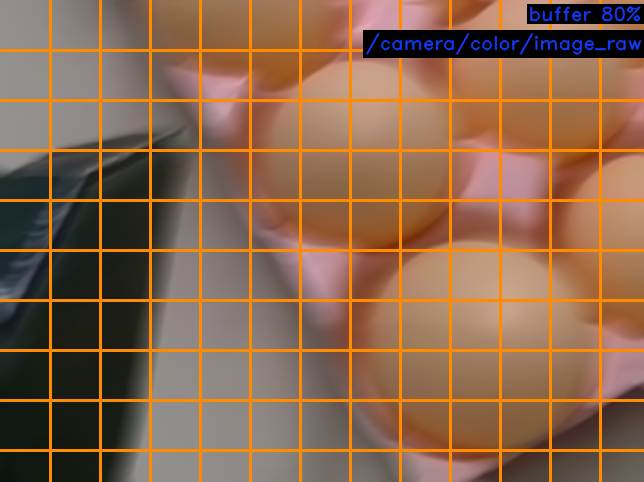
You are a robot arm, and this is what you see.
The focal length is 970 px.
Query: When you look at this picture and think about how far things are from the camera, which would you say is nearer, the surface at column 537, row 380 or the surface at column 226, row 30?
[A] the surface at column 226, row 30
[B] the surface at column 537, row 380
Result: [B]
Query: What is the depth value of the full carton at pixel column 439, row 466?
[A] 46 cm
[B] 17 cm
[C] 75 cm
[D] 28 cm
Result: [B]
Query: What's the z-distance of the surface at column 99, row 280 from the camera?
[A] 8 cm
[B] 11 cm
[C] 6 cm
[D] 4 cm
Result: [A]
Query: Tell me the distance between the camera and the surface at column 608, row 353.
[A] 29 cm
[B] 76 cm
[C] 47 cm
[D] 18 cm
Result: [D]
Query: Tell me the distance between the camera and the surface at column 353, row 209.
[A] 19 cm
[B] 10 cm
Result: [A]
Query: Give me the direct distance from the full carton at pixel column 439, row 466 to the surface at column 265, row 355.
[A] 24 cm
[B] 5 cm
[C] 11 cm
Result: [B]
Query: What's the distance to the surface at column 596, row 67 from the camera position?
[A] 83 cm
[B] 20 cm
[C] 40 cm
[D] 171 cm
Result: [B]
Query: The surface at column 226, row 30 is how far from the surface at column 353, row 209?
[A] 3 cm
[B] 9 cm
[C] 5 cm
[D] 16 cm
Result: [C]
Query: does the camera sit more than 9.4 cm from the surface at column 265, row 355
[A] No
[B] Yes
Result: [B]
